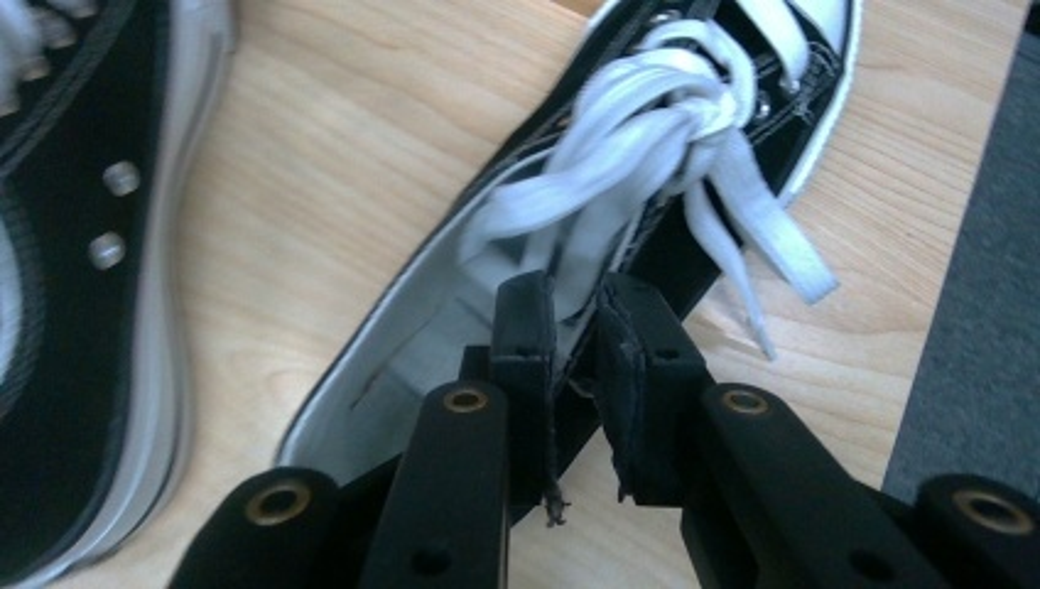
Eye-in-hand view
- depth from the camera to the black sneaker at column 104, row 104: 14.5 centimeters
